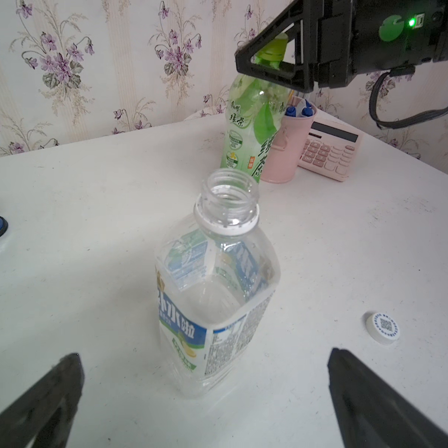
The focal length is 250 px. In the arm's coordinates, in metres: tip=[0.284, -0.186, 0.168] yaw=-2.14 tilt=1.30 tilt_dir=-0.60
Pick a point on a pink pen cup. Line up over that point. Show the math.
Pink pen cup: at (291, 155)
Spot straight below the gripper: (190, 443)
Error right in the picture ≈ 0.149 m
Error up in the picture ≈ 0.345 m
Picture right, in the arm's axes = (cos(yaw), sin(yaw)) = (cos(-2.14), sin(-2.14)) = (-0.539, -0.842)
Picture up, in the arm's axes = (-sin(yaw), cos(yaw)) = (0.842, -0.539)
Move = error right * picture right + error up * picture up = 0.149 * (-0.539, -0.842) + 0.345 * (0.842, -0.539) = (0.210, -0.311) m
Target = tip + move = (0.284, -0.186) + (0.210, -0.311) = (0.494, -0.497) m
Distance to move = sqrt(0.210^2 + (-0.311)^2) = 0.375 m
Lined up before the move (within 0.02 m)? 0.375 >= 0.02, so no
